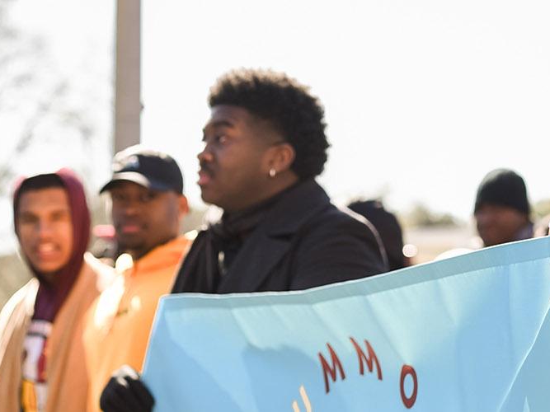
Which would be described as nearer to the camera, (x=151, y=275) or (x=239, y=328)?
(x=239, y=328)

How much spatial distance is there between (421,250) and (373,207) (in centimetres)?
3028

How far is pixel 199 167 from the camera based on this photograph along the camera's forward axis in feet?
15.4

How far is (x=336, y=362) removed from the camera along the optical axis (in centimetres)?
345

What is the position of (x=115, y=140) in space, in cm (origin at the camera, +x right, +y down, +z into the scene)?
(-58, -24, 549)

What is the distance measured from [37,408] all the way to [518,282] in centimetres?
253

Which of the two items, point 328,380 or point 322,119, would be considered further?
point 322,119

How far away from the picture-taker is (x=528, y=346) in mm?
2873

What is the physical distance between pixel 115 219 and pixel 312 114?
933 millimetres

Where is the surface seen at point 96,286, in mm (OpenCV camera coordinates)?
(-638, 288, 5401)

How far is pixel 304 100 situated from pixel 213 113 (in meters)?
0.30

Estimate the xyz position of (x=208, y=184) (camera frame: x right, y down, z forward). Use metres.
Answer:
(-0.21, -0.07, 4.65)

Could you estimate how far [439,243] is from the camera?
37.0 m

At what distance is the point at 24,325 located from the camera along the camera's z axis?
533 centimetres

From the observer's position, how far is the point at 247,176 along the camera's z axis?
464 centimetres

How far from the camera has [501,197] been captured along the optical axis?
7.53m

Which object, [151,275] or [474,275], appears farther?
[151,275]

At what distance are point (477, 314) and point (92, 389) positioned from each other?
2.07 metres

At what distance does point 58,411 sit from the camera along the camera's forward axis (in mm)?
4909

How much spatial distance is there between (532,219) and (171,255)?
10.2 ft

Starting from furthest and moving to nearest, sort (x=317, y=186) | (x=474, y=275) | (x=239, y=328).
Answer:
1. (x=317, y=186)
2. (x=239, y=328)
3. (x=474, y=275)

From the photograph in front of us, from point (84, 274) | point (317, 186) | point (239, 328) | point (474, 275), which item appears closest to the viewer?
point (474, 275)

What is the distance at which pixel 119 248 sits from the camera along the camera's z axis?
18.5 ft
